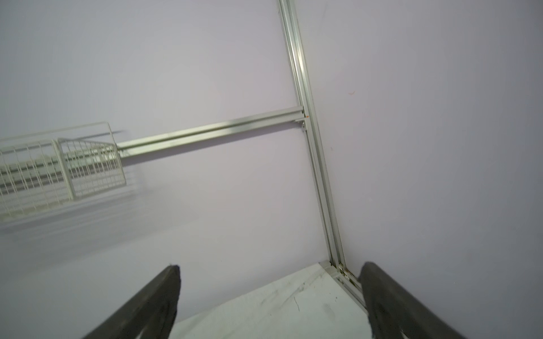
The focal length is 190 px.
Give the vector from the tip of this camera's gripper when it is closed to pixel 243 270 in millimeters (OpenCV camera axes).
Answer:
(-66, 207, 405)

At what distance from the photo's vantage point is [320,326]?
0.353m

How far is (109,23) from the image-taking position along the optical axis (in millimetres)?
406

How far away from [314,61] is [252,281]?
543 millimetres

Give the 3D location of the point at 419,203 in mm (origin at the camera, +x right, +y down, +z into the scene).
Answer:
(223, 52, 279)

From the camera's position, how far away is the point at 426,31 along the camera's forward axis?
22.0cm

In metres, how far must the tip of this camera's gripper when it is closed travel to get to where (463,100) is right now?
0.262

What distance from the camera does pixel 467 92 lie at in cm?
19.9

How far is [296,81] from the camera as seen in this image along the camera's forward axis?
500mm

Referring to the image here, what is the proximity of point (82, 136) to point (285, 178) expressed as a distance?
46.7 cm

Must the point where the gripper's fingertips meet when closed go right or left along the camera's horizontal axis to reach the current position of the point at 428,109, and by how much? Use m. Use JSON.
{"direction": "right", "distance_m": 0.201}

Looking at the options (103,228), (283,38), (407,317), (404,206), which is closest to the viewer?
(407,317)

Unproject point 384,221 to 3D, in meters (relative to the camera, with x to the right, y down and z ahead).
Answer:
(0.216, 0.097, 0.352)

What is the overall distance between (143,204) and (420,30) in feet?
1.862

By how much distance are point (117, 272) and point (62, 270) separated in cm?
10.2

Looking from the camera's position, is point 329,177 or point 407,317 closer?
point 407,317

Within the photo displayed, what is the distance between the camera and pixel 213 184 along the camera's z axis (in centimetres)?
47.5

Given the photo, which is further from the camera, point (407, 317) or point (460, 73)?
point (460, 73)

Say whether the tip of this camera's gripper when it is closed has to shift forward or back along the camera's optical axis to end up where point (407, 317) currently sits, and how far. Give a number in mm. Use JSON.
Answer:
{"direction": "back", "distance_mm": 31}

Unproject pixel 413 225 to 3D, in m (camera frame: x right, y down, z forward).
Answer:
(0.227, 0.087, 0.297)

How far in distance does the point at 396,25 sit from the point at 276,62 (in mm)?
301

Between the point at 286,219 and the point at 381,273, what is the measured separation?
0.455 metres

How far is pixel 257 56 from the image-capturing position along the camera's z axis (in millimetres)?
487

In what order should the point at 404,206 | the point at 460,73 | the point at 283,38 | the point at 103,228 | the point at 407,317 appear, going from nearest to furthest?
the point at 407,317
the point at 460,73
the point at 404,206
the point at 103,228
the point at 283,38

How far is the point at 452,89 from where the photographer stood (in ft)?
0.688

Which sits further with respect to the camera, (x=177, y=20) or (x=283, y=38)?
(x=283, y=38)

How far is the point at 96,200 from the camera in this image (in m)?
0.419
